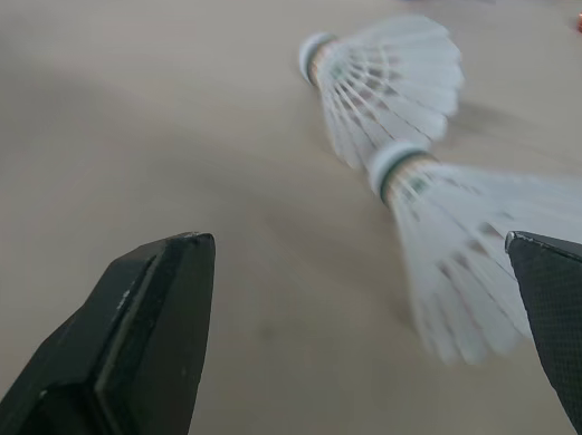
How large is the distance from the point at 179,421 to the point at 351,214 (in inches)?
4.19

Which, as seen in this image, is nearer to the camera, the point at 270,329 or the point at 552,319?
the point at 552,319

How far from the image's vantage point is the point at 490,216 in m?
0.125

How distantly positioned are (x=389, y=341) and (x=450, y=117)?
4.81 inches

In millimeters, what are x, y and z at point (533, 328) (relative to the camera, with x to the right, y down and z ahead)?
(51, 23, 89)

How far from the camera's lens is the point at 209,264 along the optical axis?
0.098 meters

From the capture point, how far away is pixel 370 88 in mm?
183

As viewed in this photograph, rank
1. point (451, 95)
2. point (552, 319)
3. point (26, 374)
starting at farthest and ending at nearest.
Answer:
point (451, 95)
point (552, 319)
point (26, 374)

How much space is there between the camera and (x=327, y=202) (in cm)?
17.0

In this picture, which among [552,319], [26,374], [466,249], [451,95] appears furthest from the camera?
[451,95]

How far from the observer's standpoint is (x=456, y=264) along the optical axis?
0.123 metres

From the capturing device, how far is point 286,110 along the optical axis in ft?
0.687

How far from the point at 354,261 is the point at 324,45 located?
11.1 centimetres

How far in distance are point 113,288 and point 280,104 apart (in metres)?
0.159

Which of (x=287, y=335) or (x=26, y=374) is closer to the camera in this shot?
(x=26, y=374)

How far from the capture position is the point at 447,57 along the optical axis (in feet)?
0.576

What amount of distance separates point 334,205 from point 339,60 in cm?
6.9

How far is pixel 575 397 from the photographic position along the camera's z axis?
7.4 centimetres

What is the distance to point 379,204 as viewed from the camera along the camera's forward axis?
0.169 meters

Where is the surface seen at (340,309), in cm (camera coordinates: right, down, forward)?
(1.5, 2.8, 13.6)

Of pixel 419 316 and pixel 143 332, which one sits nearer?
pixel 143 332

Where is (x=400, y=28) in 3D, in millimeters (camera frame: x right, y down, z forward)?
(46, -80, 180)

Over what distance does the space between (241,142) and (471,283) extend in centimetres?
11.5
